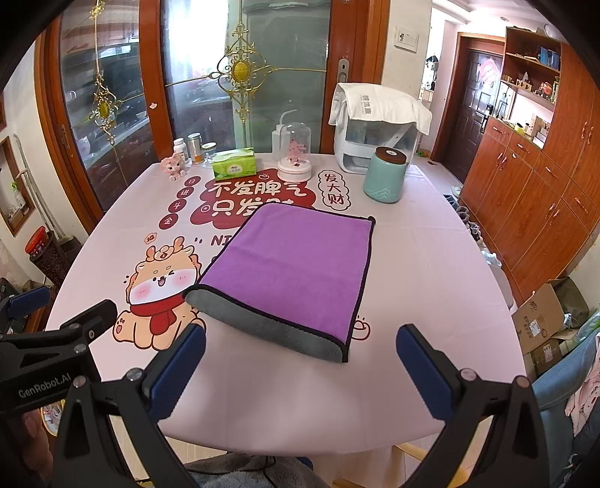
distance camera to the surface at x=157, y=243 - 47.3 cm
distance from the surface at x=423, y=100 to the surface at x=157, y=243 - 339.7 cm
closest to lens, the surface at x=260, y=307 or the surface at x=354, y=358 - The surface at x=354, y=358
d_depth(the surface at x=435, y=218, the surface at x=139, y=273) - 16.3 cm
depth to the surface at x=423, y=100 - 222.8 cm
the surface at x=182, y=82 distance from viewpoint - 57.3 cm
